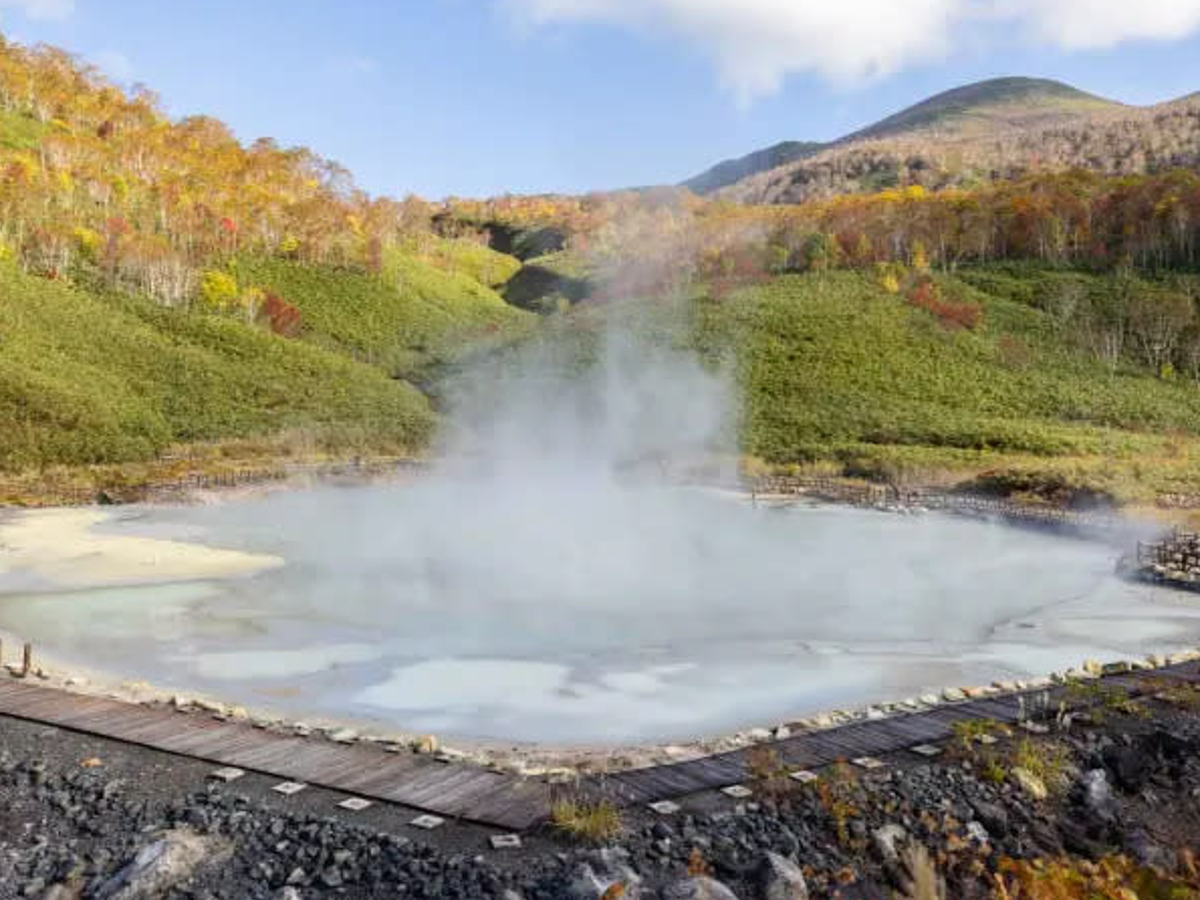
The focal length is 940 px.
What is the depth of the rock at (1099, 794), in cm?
654.1
